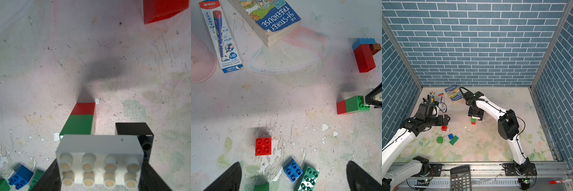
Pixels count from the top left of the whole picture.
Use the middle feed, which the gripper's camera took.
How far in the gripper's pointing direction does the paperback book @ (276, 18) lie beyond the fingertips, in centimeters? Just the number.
30.0
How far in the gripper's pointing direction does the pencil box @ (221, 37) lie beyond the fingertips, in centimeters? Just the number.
24.6
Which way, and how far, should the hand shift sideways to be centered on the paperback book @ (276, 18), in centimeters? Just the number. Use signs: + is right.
-4.7
